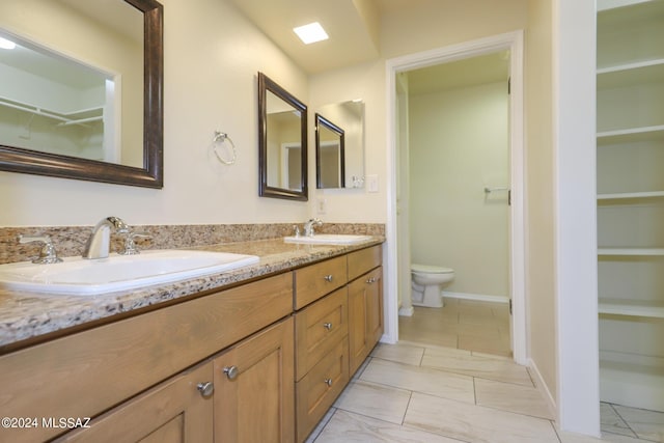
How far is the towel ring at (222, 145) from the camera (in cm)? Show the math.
Edges: (219, 130), (228, 165)
True size ~ 18.1 cm
Size in pixels = sqrt((228 - 219)**2 + (165 - 130)**2) = 36 px
Focal length ~ 280 px
Distance = focal length * true size / size in pixels = 280 * 18.1 / 36 = 140.8 cm
